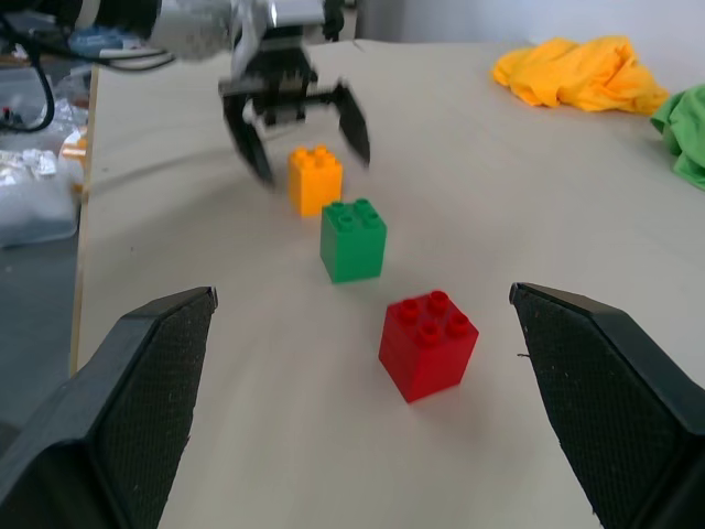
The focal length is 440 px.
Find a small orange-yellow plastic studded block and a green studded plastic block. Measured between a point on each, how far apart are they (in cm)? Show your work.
Small orange-yellow plastic studded block: pixel (314, 170), depth ≈ 30.6 cm
Green studded plastic block: pixel (354, 231), depth ≈ 25.3 cm
Offset across the image ≈ 5.4 cm
Depth offset = 30.6 - 25.3 = 5.3 cm
Straight-line distance = √(offset across the image² + depth offset²) = √(5.4² + 5.3²) = 7.6 cm
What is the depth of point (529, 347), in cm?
9.8
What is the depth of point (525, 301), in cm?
9.9
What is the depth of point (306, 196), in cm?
31.6
